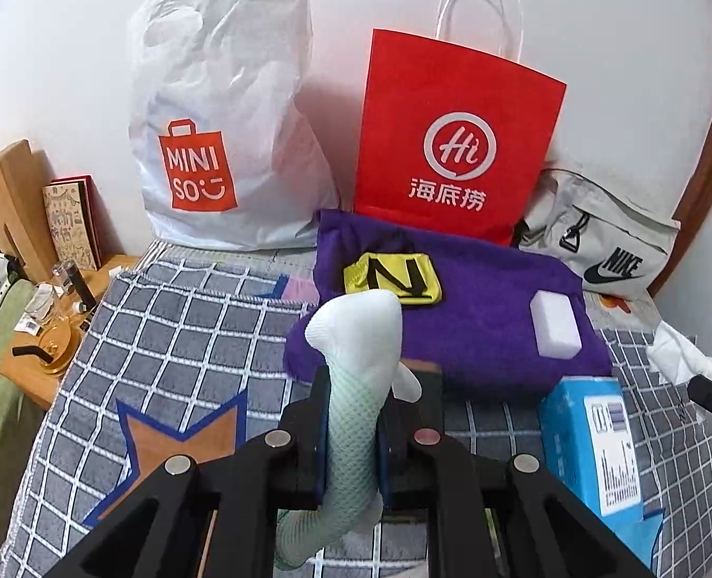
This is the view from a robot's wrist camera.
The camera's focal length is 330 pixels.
Tell me the distance from the viewpoint to point (577, 398).
(A) 7 centimetres
(B) 4 centimetres
(C) 13 centimetres
(D) 23 centimetres
=> D
Say the depth of point (291, 414).
(A) 4 centimetres
(B) 3 centimetres
(C) 9 centimetres
(D) 6 centimetres
=> C
Camera distance of point (541, 363)?
(A) 18 centimetres
(B) 32 centimetres
=> B
